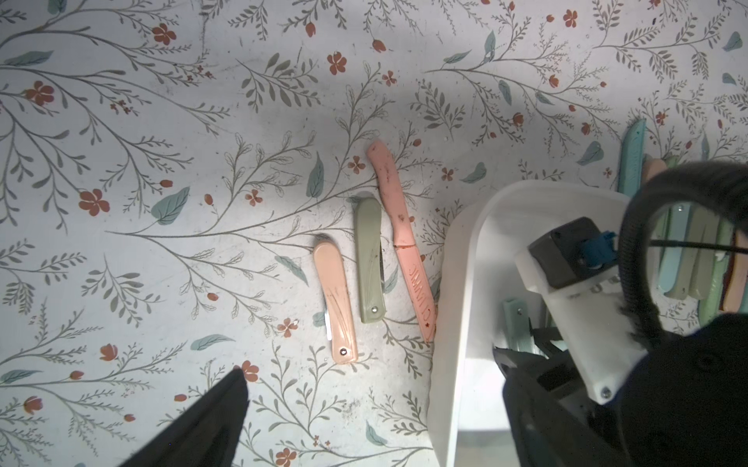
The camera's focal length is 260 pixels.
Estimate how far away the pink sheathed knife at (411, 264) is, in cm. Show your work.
Physical span ≈ 16.9 cm
Endpoints: (375, 141), (433, 335)
Span in the image = √((433 - 375)² + (335 - 141)²) = 202 px
Distance from the camera = focal length · physical span / span in the image = 260 · 16.9 / 202 = 21.8 cm
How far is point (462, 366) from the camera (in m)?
0.180
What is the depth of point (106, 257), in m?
0.195
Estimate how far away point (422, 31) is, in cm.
23.3
